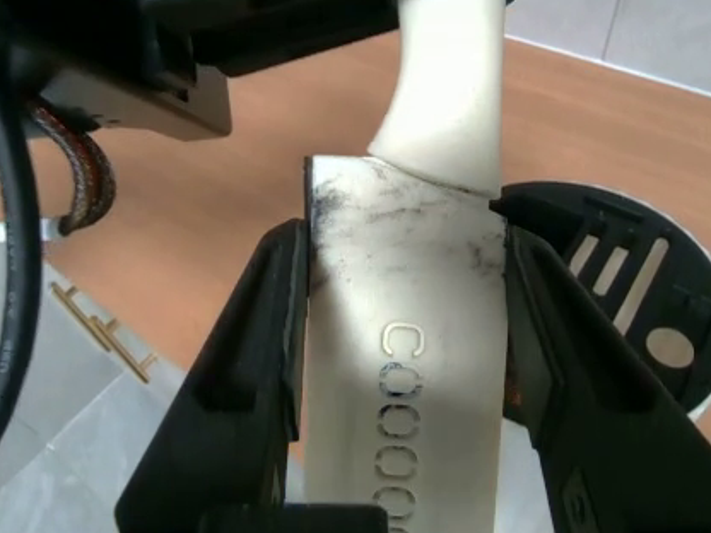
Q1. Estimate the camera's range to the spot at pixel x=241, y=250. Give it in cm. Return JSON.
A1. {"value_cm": 58.3}

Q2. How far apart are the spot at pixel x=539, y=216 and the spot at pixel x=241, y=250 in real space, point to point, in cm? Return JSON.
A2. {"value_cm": 35.8}

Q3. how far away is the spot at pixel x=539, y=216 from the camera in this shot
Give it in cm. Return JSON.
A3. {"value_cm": 29.8}

